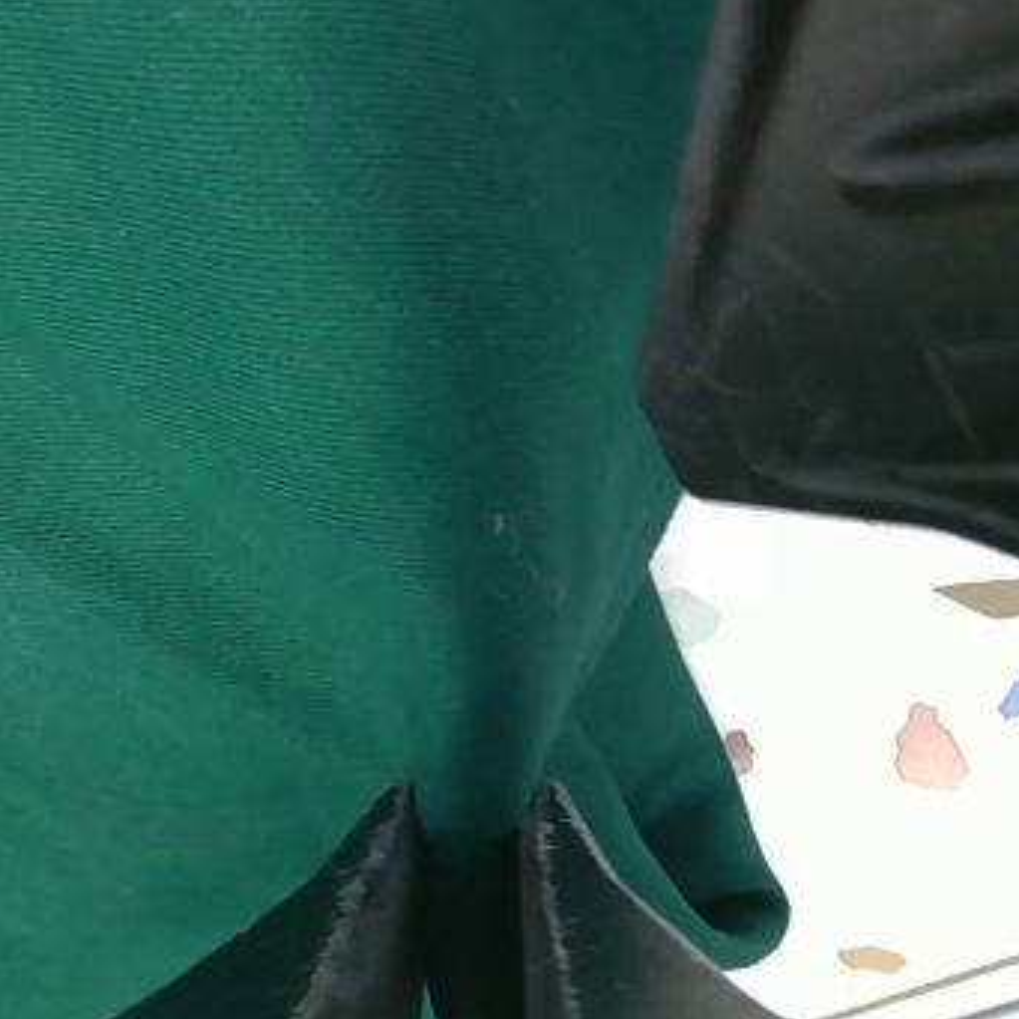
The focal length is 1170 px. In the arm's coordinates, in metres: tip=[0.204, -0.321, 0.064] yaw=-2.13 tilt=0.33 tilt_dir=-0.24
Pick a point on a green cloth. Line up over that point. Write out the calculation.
Green cloth: pixel (115, 458)
Where the gripper would land: (477, 796)
Gap right in the picture ≈ -0.051 m
Gap up in the picture ≈ 0.034 m
Picture right, in the arm's axes = (cos(yaw), sin(yaw)) = (cos(-2.13), sin(-2.13)) = (-0.531, -0.848)
Picture up, in the arm's axes = (-sin(yaw), cos(yaw)) = (0.848, -0.531)
Move = gap right × picture right + gap up × picture up = -0.051 × (-0.531, -0.848) + 0.034 × (0.848, -0.531) = (0.056, 0.025) m
Target = tip + move = (0.204, -0.321) + (0.056, 0.025) = (0.260, -0.296) m
Length of the move = √(0.056² + 0.025²) = 0.061 m
Lined up before the move (within 0.02 m)? 0.061 ≥ 0.02, so no
